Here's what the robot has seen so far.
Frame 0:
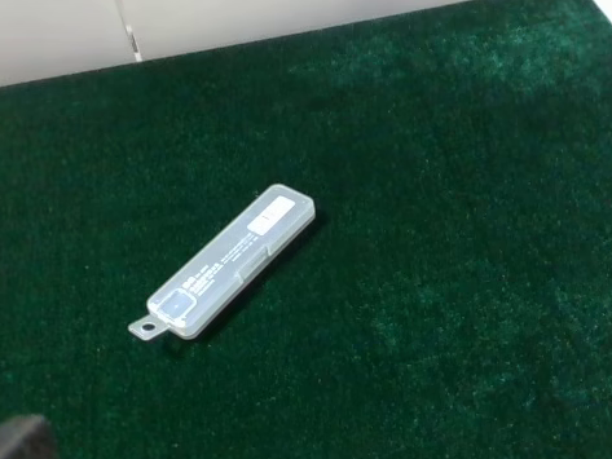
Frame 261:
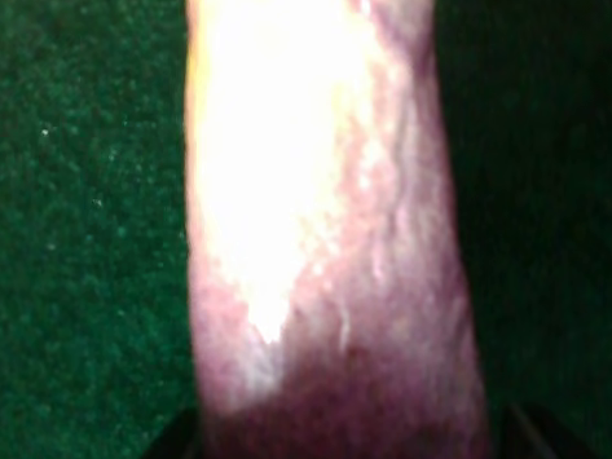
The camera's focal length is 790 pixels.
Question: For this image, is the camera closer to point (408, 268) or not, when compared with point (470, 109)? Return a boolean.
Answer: true

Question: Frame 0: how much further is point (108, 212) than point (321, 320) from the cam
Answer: ~7.9 centimeters

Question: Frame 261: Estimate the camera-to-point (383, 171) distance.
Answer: ~8.6 centimeters

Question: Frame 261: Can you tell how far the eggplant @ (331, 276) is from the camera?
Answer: ~8.5 centimeters

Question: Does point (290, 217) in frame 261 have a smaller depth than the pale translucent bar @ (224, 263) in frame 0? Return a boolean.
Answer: true

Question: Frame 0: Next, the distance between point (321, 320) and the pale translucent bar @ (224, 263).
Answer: ~7.2 centimeters

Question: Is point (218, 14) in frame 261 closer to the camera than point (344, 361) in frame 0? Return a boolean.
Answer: true

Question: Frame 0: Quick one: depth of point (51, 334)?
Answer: ~48.7 centimeters

